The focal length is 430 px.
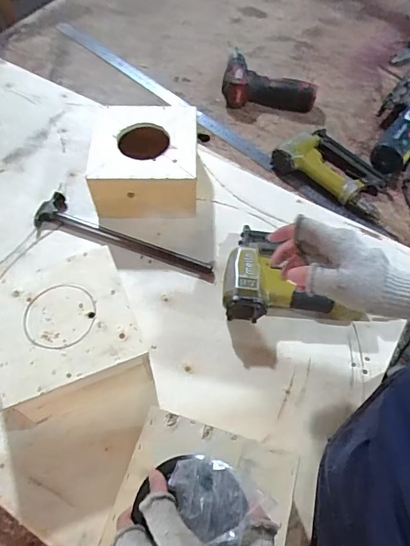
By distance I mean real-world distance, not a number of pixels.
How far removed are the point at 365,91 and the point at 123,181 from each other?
1.944ft

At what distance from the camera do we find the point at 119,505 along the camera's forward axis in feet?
1.345

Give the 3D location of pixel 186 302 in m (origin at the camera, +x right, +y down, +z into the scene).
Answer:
(-0.027, 0.044, 0.633)

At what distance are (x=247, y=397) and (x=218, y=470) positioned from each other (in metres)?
0.219

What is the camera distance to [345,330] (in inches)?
24.08

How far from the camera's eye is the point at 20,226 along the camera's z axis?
2.276 ft

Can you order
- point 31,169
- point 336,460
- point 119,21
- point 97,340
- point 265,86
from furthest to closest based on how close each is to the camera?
point 119,21, point 265,86, point 31,169, point 97,340, point 336,460

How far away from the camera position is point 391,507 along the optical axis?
307 millimetres

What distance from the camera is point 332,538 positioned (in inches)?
15.97

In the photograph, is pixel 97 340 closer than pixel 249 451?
No

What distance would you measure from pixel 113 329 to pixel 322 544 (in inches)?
12.34

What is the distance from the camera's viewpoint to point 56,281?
0.536 metres

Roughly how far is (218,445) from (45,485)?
22.1cm

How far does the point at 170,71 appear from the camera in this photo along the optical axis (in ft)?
3.125

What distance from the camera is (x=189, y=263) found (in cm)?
65.9

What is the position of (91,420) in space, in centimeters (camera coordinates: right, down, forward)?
(-14.4, 18.7, 54.2)

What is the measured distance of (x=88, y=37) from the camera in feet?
3.376

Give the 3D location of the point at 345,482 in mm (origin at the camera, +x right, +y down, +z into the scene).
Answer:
(130, 194, 395)

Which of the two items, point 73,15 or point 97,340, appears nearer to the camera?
point 97,340

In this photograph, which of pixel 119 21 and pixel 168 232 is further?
pixel 119 21

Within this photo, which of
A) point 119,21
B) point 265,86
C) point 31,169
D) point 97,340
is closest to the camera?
point 97,340

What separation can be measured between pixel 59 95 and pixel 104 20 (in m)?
0.340

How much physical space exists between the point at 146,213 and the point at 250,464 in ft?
1.375
